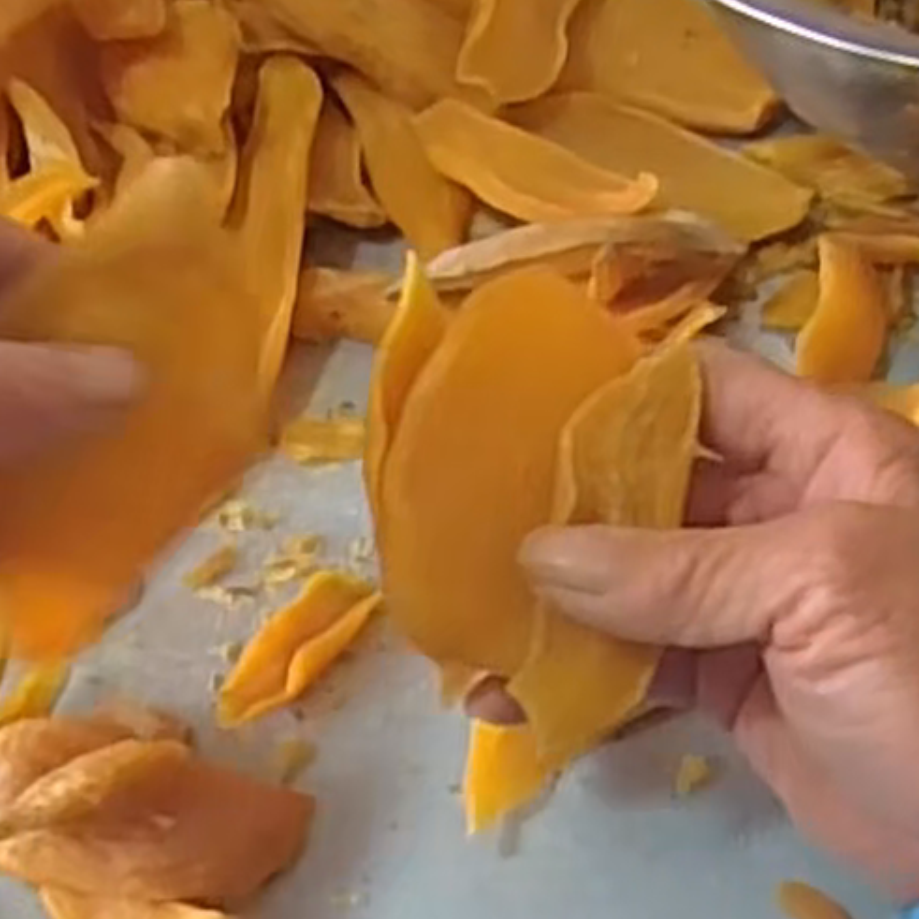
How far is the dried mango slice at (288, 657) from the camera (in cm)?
35.7
